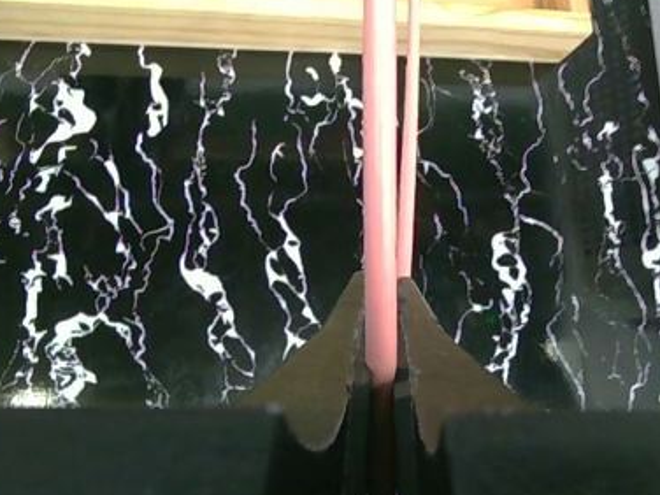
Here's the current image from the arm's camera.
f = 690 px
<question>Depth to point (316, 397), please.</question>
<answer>9.0 cm</answer>
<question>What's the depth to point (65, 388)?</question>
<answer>42.8 cm</answer>
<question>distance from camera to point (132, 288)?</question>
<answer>44.6 cm</answer>
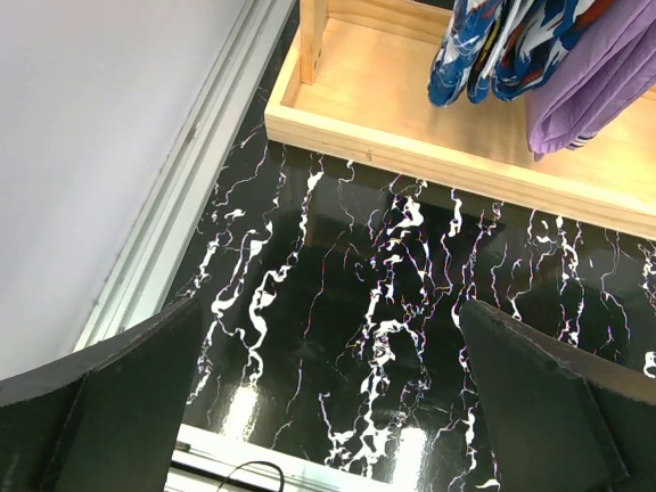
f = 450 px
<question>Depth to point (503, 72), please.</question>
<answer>42.1 cm</answer>
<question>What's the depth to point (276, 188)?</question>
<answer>53.6 cm</answer>
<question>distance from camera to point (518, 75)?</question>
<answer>41.3 cm</answer>
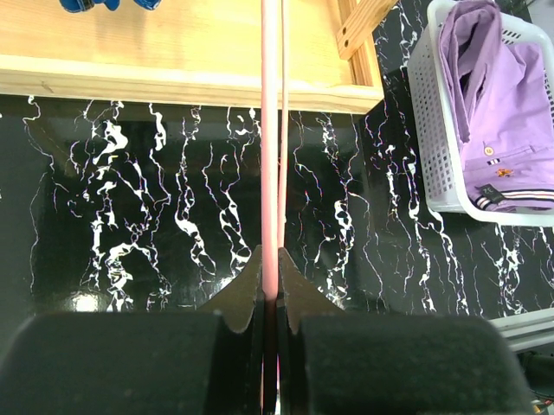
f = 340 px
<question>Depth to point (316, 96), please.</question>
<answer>47.1 cm</answer>
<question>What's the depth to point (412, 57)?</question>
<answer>56.9 cm</answer>
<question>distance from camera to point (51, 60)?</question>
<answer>35.5 cm</answer>
